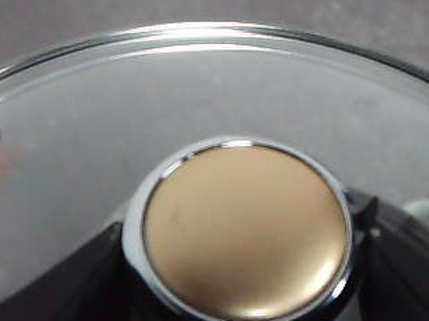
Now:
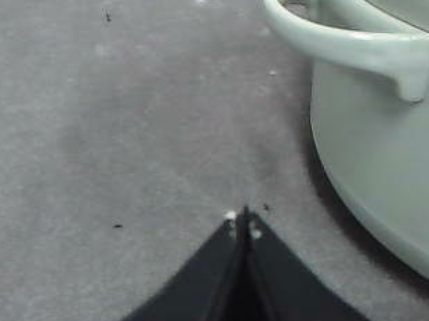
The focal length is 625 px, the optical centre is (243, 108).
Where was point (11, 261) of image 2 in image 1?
out of view
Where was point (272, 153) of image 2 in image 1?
out of view
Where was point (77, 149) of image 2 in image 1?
out of view
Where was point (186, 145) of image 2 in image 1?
out of view
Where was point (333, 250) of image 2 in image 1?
out of view
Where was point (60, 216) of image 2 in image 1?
out of view
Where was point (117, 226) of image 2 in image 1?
out of view
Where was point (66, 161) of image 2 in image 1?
out of view
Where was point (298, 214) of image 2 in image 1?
out of view
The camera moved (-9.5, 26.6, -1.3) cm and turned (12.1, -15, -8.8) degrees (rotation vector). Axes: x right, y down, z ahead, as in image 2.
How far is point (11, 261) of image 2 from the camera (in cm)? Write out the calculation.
Match in image 1: out of view, so can't triangulate
Depth ≈ 29.3 cm
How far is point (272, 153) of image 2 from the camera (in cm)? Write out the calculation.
Match in image 1: out of view, so can't triangulate
Depth ≈ 35.0 cm
